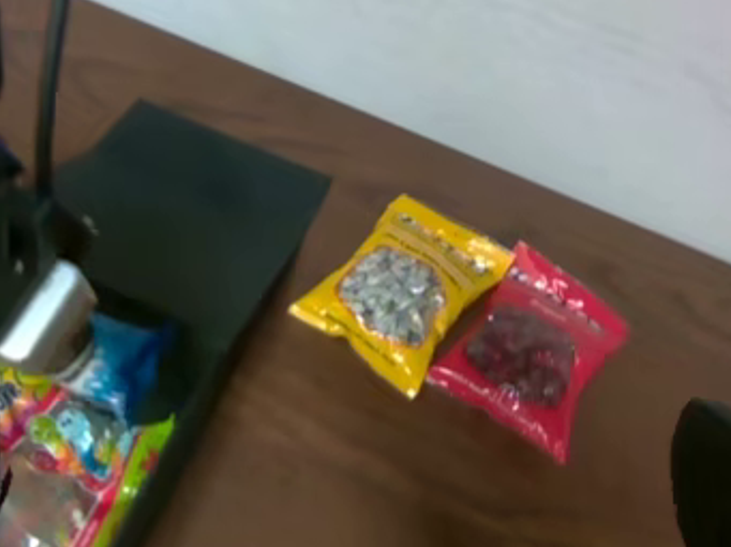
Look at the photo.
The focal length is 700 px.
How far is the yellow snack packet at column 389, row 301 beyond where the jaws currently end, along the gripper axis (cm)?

37.9

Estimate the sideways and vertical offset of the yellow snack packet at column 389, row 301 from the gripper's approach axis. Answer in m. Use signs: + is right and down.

+0.047, +0.218

